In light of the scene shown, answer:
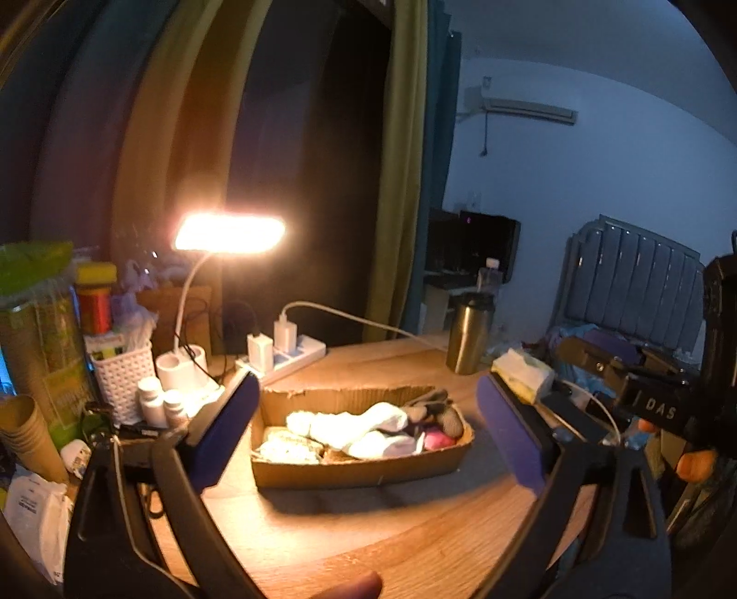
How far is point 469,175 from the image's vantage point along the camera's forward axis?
6.531ft

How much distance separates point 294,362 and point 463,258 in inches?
65.37

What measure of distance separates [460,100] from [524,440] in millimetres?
2602

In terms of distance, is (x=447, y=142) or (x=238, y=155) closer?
(x=238, y=155)

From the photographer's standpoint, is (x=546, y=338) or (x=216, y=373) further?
(x=546, y=338)

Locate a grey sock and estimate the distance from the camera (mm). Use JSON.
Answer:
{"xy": [434, 405], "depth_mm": 350}

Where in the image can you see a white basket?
(121,377)

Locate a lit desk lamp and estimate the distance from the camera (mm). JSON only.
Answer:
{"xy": [230, 235], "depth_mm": 269}

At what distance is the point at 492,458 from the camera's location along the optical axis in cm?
33.3

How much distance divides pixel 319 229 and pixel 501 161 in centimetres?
171.1

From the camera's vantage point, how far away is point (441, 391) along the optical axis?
36.0 centimetres

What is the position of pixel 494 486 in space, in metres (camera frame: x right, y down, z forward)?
(0.169, 0.248, 0.282)

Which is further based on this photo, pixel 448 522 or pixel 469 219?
pixel 469 219

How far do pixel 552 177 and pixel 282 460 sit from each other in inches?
91.18

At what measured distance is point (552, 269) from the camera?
5.868ft

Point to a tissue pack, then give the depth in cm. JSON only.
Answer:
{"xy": [523, 372], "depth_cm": 47.5}

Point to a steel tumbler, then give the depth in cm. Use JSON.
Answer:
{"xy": [466, 331], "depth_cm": 53.6}

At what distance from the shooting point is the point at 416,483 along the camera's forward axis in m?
0.294

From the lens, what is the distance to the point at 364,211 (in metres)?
1.095

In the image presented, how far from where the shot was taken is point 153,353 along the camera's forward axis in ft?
1.283

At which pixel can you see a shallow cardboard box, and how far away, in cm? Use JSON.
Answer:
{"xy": [359, 471], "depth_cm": 26.0}

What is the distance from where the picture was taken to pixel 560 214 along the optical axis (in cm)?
168.0

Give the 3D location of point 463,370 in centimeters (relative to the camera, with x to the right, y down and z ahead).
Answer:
(20.7, 15.5, 56.1)
